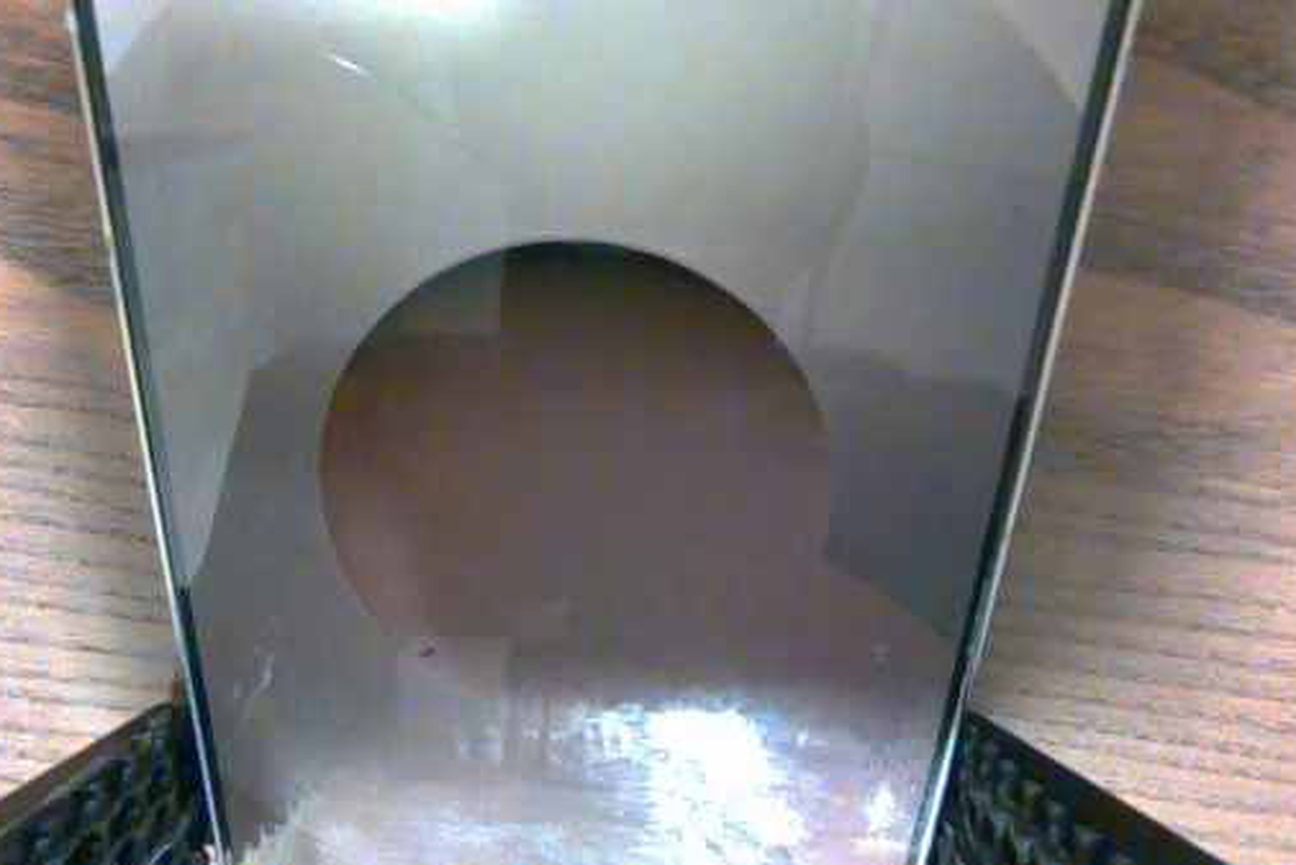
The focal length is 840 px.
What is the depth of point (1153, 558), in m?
0.09
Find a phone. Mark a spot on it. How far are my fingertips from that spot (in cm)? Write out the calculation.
Where the fingertips would meet: at (581, 757), depth: about 9.5 cm
Phone: at (596, 270), depth: about 6.6 cm
Forward = object depth - fingertip depth = 6.6 - 9.5 = -2.9 cm
Right of the fingertips: about 0.1 cm
Down from the fingertips: about -4.9 cm
Distance = sqrt(forward^2 + right^2 + down^2) = sqrt((-2.9)^2 + 0.1^2 + (-4.9)^2) = 5.7 cm
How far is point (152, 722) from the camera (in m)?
0.09
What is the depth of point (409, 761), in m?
0.09
